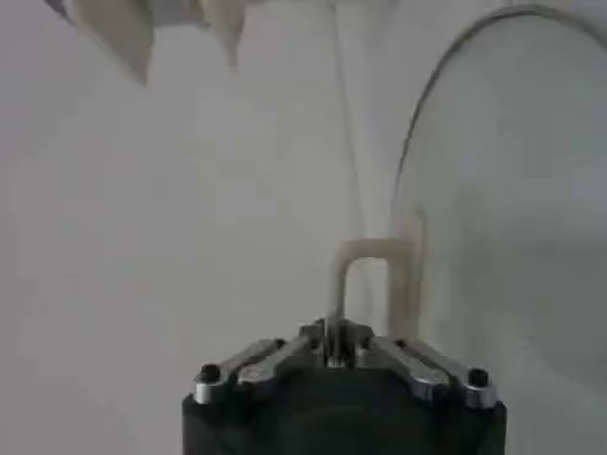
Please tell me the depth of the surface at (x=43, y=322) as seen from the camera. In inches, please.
21.8 inches
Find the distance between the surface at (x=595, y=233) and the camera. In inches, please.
6.0 inches
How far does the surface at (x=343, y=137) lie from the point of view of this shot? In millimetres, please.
544 millimetres
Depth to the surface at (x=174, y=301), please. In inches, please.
21.6 inches
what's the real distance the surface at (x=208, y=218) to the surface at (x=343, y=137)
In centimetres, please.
20.8 centimetres
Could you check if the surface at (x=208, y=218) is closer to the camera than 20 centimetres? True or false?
false
